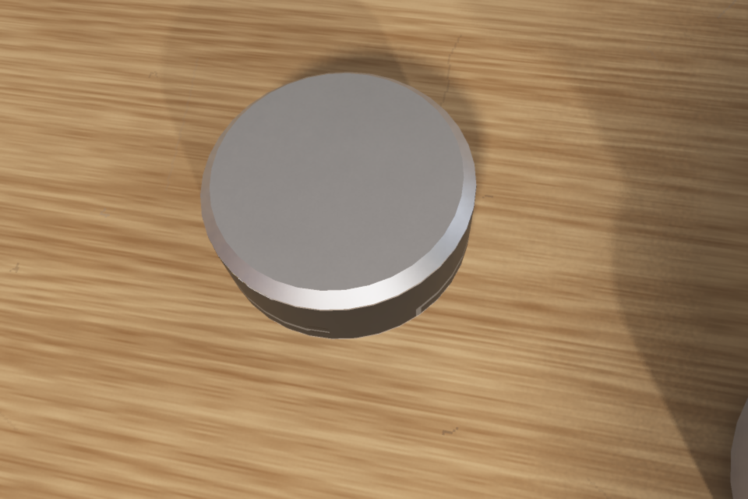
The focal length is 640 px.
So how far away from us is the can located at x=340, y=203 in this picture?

about 7.4 inches

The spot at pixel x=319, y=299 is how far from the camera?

about 7.0 inches

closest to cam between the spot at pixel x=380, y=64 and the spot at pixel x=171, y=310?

the spot at pixel x=171, y=310

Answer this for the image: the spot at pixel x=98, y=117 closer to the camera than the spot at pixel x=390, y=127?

no

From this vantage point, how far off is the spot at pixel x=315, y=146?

about 7.8 inches

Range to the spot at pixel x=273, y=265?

about 7.1 inches

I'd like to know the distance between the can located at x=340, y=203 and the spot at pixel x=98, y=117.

about 4.9 inches

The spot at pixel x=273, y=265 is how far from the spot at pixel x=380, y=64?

about 4.5 inches

